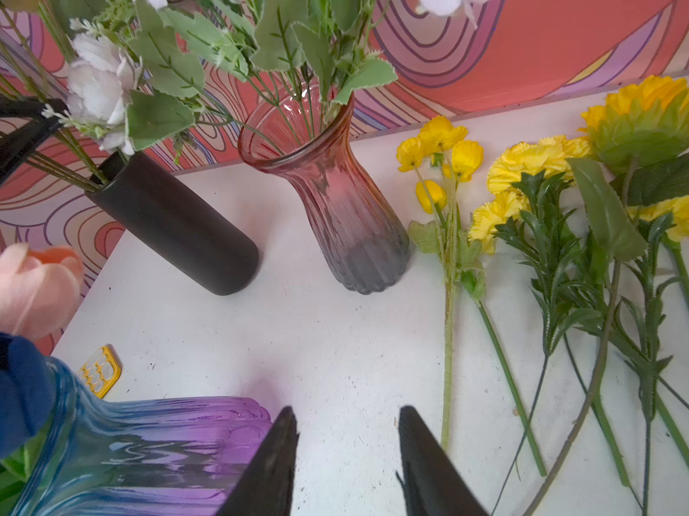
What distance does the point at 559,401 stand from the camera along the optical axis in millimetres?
251

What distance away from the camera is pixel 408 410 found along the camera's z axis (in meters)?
0.092

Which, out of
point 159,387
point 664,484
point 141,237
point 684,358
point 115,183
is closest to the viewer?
point 664,484

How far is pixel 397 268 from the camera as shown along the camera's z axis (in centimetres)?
34.5

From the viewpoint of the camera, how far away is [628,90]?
23.6 cm

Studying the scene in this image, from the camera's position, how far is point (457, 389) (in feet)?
0.934

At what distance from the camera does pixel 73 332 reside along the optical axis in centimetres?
57.6

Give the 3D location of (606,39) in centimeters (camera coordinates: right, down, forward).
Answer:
(33.7, -26.1, 36.8)

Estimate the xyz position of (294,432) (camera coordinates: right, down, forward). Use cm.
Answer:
(-1.5, 5.0, 8.9)

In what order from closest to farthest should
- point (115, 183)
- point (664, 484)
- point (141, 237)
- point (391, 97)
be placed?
point (664, 484) < point (115, 183) < point (141, 237) < point (391, 97)

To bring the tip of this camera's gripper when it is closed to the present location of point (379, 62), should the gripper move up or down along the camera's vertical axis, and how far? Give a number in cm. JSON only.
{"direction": "up", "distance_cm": 15.3}

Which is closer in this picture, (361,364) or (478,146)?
(361,364)

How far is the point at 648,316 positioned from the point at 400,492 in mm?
253

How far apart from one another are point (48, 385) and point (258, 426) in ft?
0.754

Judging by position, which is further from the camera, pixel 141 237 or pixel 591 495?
pixel 141 237

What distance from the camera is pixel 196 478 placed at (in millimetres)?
242

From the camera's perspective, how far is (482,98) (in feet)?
1.507

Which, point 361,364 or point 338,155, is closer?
point 338,155

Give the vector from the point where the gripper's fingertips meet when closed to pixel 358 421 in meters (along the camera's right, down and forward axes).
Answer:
(0.013, 0.111, 0.210)

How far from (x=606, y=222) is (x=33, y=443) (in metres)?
0.393

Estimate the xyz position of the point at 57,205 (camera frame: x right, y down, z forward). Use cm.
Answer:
(-62.1, -10.5, 62.8)

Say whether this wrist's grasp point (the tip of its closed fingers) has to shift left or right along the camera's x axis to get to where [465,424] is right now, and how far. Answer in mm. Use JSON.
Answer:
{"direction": "right", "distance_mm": 111}

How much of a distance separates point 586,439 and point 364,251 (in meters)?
0.239

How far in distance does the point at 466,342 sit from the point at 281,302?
0.248 m

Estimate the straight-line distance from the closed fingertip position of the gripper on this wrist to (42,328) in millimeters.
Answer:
147

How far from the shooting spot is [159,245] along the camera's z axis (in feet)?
1.212

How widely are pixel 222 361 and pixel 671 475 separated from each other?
45.3 cm
